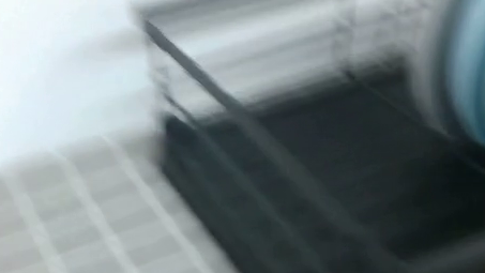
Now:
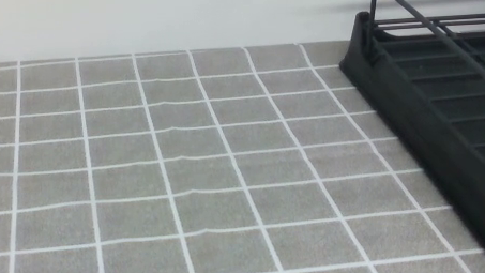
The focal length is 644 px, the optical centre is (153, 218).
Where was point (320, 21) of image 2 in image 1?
[133, 120]
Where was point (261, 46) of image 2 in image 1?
[82, 151]
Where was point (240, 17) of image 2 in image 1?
[55, 131]
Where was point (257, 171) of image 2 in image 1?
out of view
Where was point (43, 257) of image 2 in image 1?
out of view
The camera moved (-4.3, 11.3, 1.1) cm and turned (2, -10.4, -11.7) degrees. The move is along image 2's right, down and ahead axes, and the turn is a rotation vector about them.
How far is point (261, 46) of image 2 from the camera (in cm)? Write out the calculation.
Same point in image 1: (82, 151)
Lens distortion: small
Corrected for the turn = (82, 151) rotated by (-2, 10.4, 11.7) degrees = (211, 173)
Shift in y = 173 − 46 = 127 px
Pixels from centre = 173 − 218 = -45 px
Depth = (focal length × move down − pixels from centre × move ahead) / shift = (644 × 11.3 − (-45) × 1.1) / 127 = (7277.2 − (-49.5)) / 127 = 7326.7 / 127 = 57.7 cm
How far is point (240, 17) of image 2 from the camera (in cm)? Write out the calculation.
Same point in image 1: (55, 131)
Lens distortion: small
Corrected for the turn = (55, 131) rotated by (-2, 10.4, 11.7) degrees = (189, 148)
Shift in y = 148 − 17 = 131 px
Pixels from centre = 148 − 218 = -70 px
Depth = (focal length × move down − pixels from centre × move ahead) / shift = (644 × 11.3 − (-70) × 1.1) / 131 = (7277.2 − (-77)) / 131 = 7354.2 / 131 = 56.1 cm
